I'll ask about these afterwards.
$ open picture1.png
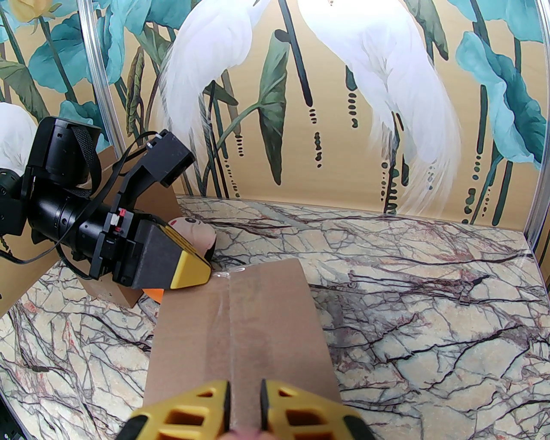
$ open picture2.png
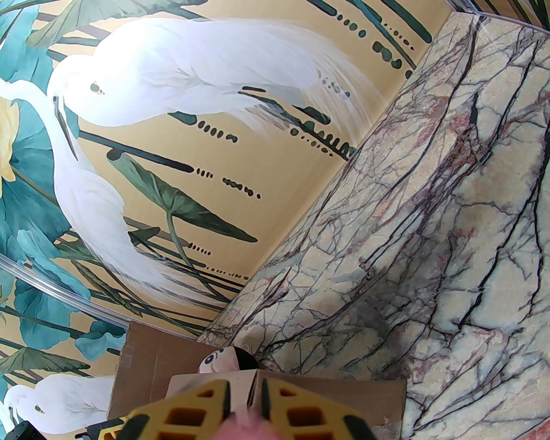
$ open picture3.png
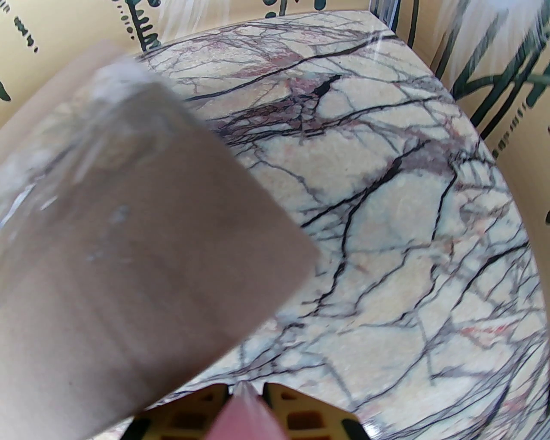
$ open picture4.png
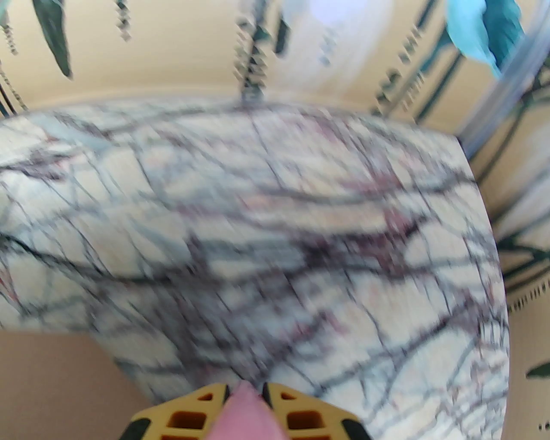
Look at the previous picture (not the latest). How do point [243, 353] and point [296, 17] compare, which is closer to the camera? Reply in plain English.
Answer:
Point [243, 353], by the look of it.
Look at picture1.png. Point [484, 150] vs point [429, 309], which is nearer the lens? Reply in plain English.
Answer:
Pretty sure it's point [429, 309].
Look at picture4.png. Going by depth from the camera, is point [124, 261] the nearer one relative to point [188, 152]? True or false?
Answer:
true
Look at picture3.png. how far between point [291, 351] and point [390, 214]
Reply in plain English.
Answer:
Somewhere around 5.6 inches.
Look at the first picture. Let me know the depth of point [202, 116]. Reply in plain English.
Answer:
The depth is 26.5 inches.
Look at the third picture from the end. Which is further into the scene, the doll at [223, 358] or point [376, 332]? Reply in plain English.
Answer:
The doll at [223, 358], by depth.
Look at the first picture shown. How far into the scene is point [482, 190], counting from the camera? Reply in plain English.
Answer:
It's roughly 17.8 inches from the lens.
